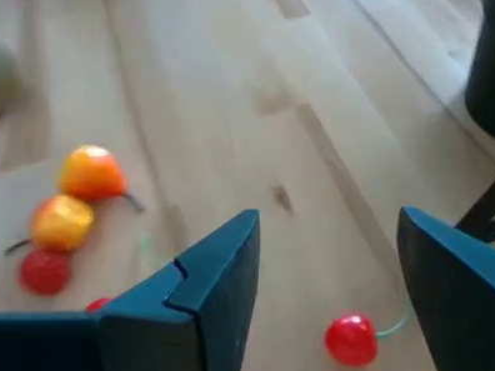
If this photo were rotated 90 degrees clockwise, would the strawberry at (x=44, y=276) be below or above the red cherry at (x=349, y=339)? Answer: above
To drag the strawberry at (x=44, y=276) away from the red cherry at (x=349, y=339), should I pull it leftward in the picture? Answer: yes
